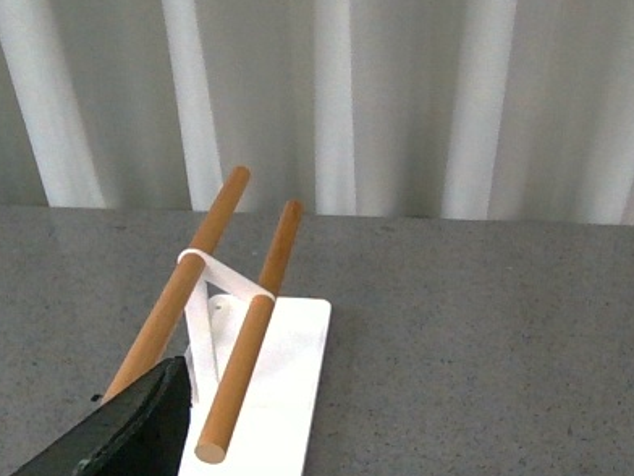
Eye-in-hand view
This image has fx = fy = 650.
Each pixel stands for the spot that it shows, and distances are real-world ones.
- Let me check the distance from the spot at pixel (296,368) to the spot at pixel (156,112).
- 360 mm
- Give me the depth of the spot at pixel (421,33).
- 632 mm
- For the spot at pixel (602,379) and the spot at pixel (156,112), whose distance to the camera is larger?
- the spot at pixel (156,112)
